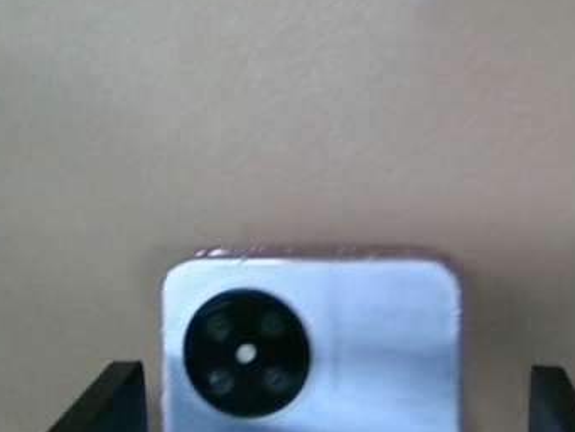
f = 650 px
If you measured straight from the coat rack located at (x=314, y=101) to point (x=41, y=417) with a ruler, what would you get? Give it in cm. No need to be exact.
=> This image doesn't seem to have a coat rack in it.
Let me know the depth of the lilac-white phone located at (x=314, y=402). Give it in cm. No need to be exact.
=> I'd say 16 cm.
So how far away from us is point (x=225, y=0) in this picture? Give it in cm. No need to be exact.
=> 18 cm.
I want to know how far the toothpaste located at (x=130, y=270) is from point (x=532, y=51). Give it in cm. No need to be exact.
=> I'd need a view that shows the toothpaste, and this one doesn't.
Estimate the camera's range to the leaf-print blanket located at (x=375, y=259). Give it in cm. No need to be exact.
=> I don't see a leaf-print blanket.
